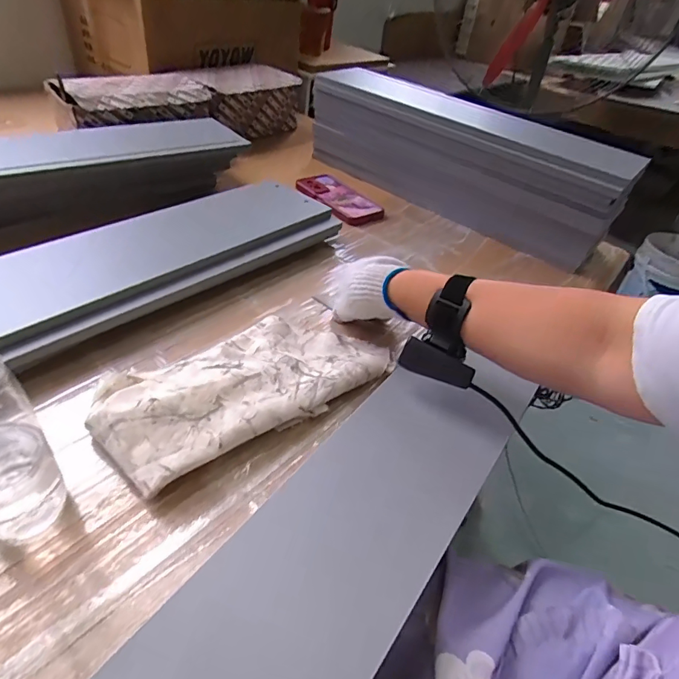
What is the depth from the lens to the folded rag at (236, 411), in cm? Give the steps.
Edge pixels: (125, 476), (384, 347)
Actual size parallel to the image plane ≈ 28.2 cm
Size in pixels = √((384 - 125)² + (476 - 347)²) = 289 px
Focal length ≈ 460 px
Distance from the camera = focal length × actual size / size in pixels = 460 × 28.2 / 289 = 44.9 cm
